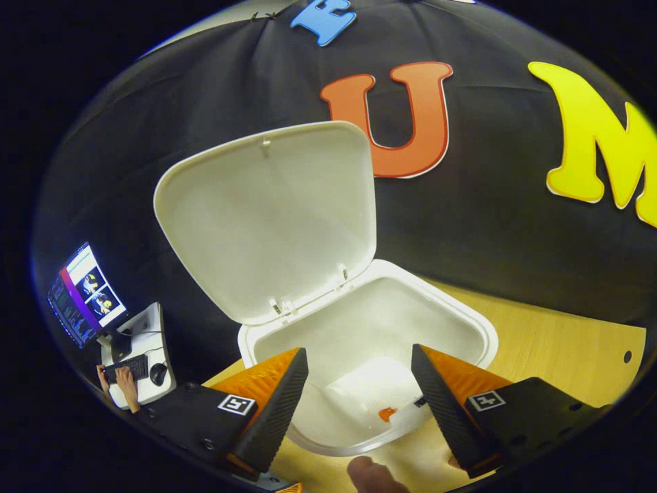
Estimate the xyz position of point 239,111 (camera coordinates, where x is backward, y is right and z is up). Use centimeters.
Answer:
(-49.0, -27.9, 44.5)

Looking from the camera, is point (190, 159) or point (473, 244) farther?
point (473, 244)

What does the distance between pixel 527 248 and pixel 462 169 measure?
222 millimetres

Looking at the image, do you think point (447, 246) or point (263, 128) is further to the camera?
point (263, 128)

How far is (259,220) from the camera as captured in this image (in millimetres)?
180

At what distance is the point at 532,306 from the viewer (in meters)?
0.36

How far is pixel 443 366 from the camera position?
97 millimetres

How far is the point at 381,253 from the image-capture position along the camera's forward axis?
61.9 centimetres

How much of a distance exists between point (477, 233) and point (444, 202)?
101mm

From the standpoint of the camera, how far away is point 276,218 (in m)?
0.19

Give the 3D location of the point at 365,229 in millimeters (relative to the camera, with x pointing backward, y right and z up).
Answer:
(-241, 40, 22)

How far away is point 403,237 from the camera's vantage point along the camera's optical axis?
20.72 inches

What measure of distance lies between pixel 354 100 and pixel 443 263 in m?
0.50

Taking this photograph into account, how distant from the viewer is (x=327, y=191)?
0.652ft

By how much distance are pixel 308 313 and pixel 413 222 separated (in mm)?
360

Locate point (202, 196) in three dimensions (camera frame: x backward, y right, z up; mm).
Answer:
(-147, -99, 44)

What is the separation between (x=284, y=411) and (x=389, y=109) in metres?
0.53

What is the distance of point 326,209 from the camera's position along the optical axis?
8.16 inches

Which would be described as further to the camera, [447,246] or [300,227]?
[447,246]

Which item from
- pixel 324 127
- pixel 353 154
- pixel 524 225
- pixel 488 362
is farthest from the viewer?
pixel 524 225

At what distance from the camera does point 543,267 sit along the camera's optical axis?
0.28 meters

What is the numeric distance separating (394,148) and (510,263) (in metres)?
0.38

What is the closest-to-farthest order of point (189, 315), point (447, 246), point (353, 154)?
point (353, 154), point (447, 246), point (189, 315)
